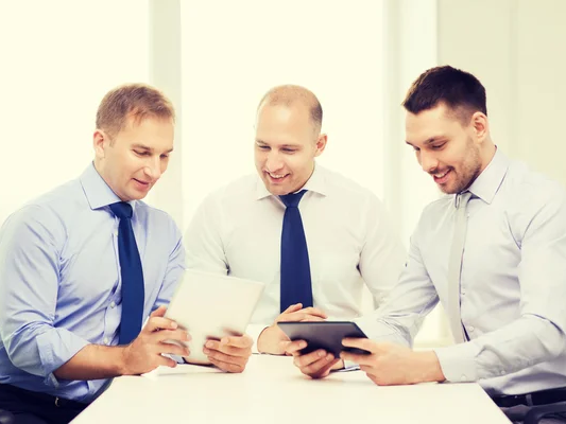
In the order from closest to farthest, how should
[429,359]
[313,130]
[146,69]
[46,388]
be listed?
[429,359], [46,388], [313,130], [146,69]

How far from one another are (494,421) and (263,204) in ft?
6.10

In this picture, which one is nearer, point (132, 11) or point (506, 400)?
point (506, 400)

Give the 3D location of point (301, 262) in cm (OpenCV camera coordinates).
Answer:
(7, 20, 329)

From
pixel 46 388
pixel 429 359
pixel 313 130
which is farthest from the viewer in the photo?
pixel 313 130

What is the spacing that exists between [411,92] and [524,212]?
520 mm

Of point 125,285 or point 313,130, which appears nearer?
point 125,285

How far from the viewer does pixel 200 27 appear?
4962 mm

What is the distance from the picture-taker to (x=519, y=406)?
2.37 m

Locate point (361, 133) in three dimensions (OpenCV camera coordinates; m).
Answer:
(0.48, -0.48, 5.04)

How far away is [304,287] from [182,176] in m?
1.79

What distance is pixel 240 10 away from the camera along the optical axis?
5.00 m

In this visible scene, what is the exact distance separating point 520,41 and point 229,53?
5.69 ft

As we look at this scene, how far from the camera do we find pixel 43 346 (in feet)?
7.82

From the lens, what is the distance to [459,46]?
4815 mm

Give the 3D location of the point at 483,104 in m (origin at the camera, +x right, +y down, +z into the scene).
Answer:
(0.65, -0.35, 2.66)

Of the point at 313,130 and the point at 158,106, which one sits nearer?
the point at 158,106

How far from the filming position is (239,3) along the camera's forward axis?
16.4 feet

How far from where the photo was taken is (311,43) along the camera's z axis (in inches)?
197

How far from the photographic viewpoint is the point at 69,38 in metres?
4.79

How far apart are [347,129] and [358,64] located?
0.42 m

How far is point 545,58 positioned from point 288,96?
2.30 meters

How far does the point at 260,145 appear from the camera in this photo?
3246 millimetres
